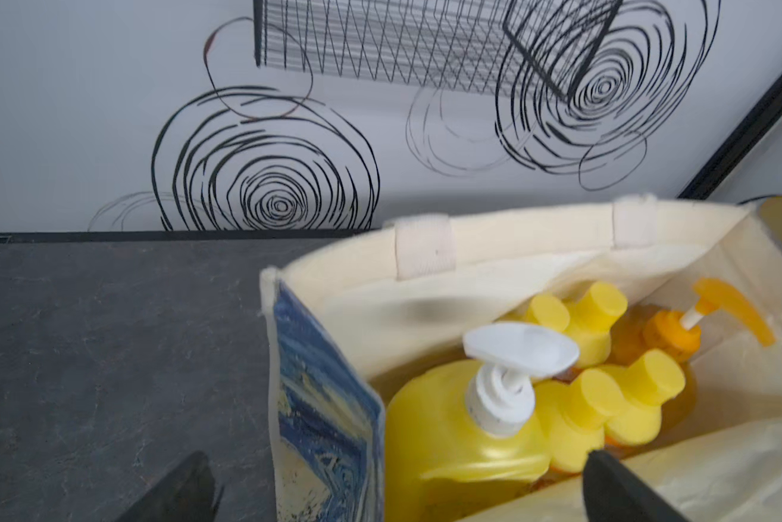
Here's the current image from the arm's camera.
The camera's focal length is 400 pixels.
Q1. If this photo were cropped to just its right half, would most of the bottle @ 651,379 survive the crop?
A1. yes

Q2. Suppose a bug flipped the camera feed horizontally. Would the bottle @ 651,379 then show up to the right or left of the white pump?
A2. left

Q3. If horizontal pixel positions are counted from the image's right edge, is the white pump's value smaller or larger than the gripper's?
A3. smaller

